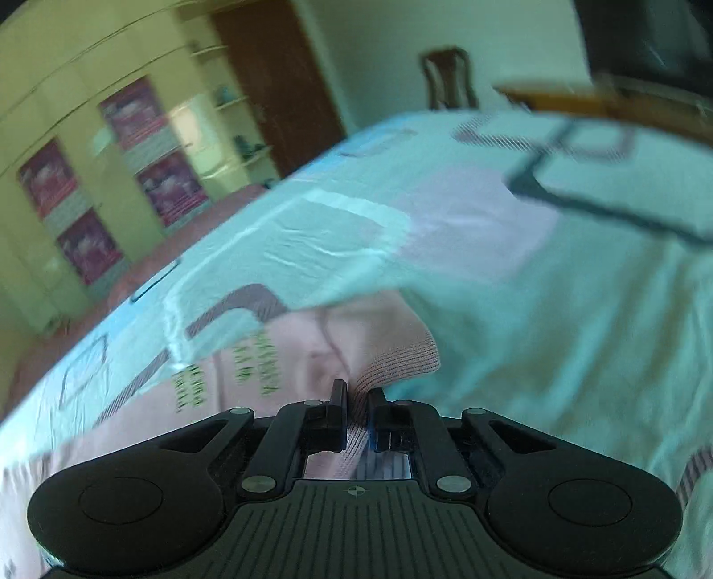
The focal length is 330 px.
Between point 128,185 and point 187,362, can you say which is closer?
point 187,362

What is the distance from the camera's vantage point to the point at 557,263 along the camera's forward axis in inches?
8.08

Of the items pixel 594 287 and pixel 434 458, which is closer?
pixel 434 458

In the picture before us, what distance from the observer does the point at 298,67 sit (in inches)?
98.18

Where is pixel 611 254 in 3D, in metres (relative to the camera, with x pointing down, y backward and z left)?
(-0.040, -0.191, -0.186)

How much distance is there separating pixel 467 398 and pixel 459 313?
6.2 centimetres

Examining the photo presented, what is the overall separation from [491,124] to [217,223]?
4.452 feet

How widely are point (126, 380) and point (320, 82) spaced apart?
3.29 meters

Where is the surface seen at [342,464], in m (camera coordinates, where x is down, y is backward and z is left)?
(0.063, -0.124, 0.007)

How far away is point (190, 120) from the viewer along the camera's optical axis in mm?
1850

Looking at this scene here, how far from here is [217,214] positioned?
1.59 m

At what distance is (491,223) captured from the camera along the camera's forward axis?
10.10 inches

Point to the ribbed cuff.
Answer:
(397, 361)

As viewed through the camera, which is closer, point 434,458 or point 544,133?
point 434,458

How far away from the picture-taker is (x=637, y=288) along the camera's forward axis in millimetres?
165

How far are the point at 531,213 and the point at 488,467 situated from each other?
0.25 m

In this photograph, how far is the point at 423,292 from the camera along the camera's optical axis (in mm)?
233

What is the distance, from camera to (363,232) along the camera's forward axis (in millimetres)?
322
